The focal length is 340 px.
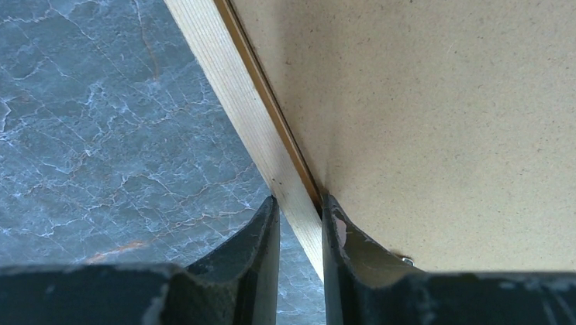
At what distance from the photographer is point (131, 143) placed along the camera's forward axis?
0.160 metres

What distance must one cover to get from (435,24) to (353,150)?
0.058 m

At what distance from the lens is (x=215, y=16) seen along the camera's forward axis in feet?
0.378

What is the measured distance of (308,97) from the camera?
13.3 cm

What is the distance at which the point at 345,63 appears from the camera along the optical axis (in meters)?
0.123

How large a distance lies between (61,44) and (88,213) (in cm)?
9.6

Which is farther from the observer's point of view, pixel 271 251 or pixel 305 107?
pixel 305 107

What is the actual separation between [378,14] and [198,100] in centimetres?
7.8

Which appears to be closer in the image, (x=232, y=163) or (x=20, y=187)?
(x=232, y=163)

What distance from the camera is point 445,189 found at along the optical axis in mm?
146

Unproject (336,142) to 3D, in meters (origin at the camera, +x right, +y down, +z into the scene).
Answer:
(0.021, -0.008, 0.142)

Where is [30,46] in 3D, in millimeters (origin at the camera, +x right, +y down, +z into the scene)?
(-104, -47, 139)

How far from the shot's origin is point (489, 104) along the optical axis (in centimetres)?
12.1

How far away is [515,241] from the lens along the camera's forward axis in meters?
0.157

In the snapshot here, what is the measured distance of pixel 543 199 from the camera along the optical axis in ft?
0.458

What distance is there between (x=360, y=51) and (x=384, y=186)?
62mm

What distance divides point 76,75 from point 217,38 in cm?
6.8

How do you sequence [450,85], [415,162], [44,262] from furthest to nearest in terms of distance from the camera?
[44,262], [415,162], [450,85]

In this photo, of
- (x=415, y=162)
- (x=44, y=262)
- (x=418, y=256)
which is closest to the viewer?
(x=415, y=162)

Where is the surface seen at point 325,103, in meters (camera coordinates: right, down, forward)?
(0.015, -0.024, 0.133)

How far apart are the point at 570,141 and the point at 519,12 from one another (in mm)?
57

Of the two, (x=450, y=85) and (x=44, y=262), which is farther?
(x=44, y=262)

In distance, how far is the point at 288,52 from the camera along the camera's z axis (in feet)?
0.407
